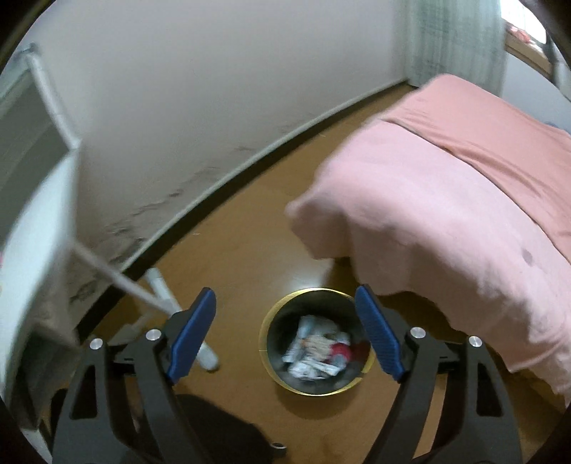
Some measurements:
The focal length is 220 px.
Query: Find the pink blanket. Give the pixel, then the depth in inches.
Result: (446, 214), 13.0 inches
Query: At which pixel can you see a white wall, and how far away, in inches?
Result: (214, 89), 27.5 inches
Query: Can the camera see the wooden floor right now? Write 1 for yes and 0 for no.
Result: 1
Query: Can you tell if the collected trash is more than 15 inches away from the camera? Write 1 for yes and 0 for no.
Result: 1
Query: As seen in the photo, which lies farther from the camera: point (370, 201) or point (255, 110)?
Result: Point (255, 110)
